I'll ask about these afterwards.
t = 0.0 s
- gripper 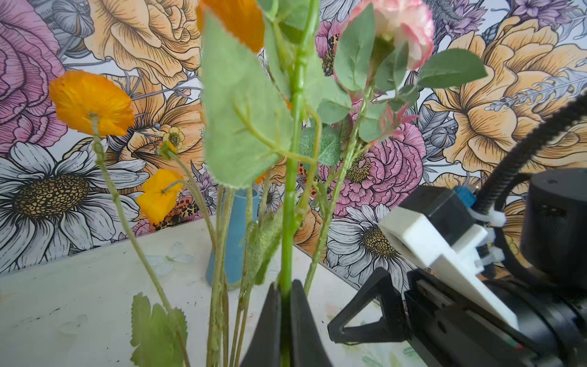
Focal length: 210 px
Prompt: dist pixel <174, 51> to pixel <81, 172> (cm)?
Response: Close to 32.7 cm.

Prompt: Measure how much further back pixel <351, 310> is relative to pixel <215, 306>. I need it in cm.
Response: 5.3 cm farther.

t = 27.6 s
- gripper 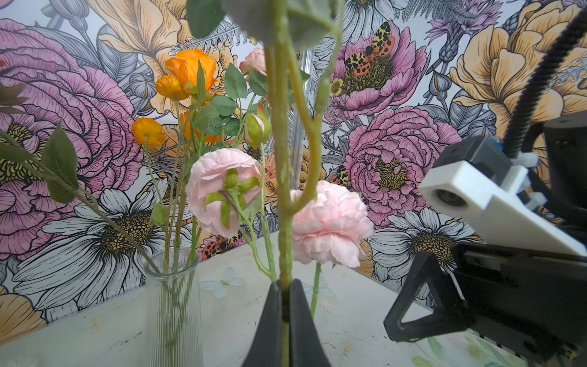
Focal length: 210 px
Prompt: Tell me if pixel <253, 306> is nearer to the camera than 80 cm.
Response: Yes

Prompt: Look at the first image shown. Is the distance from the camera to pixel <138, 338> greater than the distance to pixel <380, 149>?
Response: No

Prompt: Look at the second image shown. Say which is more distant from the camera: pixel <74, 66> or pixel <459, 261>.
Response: My answer is pixel <74, 66>.

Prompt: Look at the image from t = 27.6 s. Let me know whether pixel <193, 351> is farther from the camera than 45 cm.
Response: No

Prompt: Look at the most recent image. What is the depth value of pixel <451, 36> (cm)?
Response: Roughly 53.0 cm from the viewpoint.

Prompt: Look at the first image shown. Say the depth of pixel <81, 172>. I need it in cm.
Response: It's 43.8 cm away.

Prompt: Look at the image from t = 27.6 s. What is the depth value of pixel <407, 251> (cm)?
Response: The depth is 63.5 cm.

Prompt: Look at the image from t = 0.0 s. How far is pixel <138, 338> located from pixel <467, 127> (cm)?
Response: Roughly 67.3 cm in a straight line.

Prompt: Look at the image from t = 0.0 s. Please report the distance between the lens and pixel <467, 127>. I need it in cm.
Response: The depth is 49.4 cm.

